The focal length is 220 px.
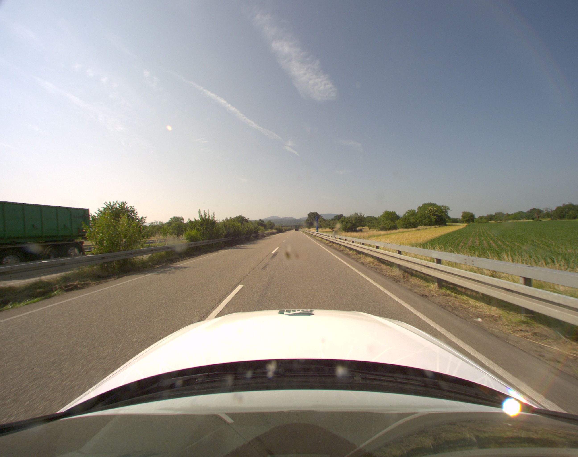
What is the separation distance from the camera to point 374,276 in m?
6.82

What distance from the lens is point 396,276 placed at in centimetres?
707

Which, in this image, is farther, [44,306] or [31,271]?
[31,271]

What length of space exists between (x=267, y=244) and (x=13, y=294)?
1639 cm

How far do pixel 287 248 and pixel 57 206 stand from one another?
1412 cm

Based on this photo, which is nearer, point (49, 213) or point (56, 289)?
point (56, 289)

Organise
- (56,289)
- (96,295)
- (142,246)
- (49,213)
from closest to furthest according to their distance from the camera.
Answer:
(96,295), (56,289), (142,246), (49,213)

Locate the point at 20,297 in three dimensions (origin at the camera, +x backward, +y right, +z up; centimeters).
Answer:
(-550, -693, -176)

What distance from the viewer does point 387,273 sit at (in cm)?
728

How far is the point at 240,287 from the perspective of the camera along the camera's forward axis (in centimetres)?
573

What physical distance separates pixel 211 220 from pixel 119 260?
9234 millimetres

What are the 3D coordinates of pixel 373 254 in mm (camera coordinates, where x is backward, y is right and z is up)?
(-8795, 3260, -1091)

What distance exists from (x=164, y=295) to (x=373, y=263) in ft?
26.0

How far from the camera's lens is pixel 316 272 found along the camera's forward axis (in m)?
7.52

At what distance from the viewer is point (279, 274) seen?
23.6 ft

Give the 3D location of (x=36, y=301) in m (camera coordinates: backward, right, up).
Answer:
(-4.85, -5.75, -1.64)

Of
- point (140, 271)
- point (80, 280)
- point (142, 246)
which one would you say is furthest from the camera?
point (142, 246)

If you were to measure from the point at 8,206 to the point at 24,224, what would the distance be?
0.98 m

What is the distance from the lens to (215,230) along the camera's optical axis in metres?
18.9

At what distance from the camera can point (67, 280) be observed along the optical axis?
22.3 ft

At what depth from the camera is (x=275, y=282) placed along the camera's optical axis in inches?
242

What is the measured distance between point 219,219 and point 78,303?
17685mm

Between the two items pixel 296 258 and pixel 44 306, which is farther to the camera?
pixel 296 258
